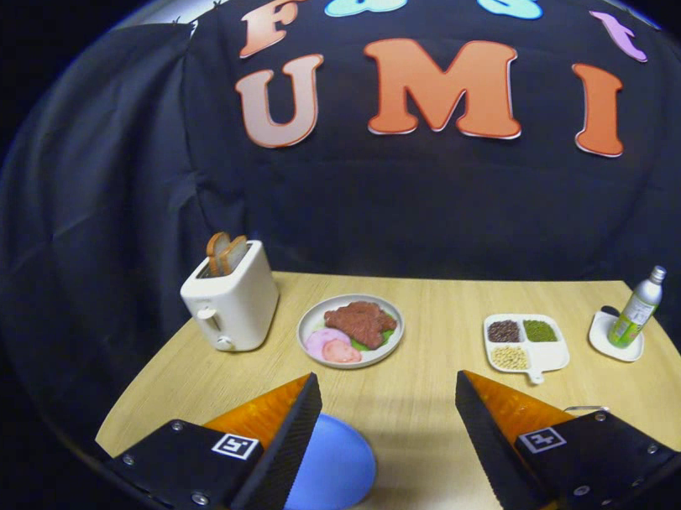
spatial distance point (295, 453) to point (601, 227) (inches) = 31.9
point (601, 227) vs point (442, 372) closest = point (442, 372)
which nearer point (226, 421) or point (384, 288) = point (226, 421)
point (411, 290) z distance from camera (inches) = 24.9
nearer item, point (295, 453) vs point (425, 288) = point (295, 453)
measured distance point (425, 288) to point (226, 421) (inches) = 23.6
